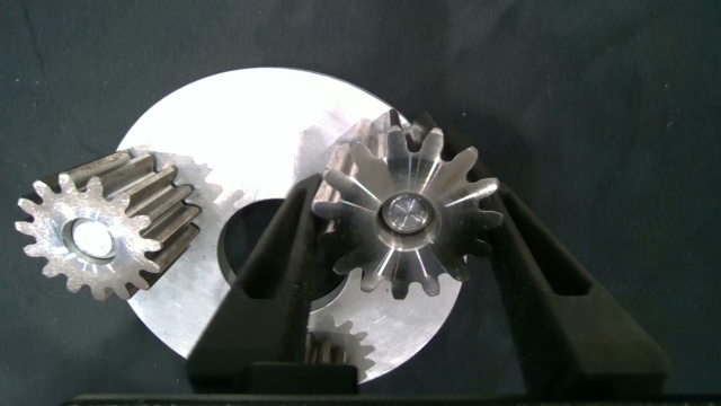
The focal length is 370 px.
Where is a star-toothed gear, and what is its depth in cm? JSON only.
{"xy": [110, 227], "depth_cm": 10.8}
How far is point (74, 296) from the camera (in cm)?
15.1
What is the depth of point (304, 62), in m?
0.115
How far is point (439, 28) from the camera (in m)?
0.111
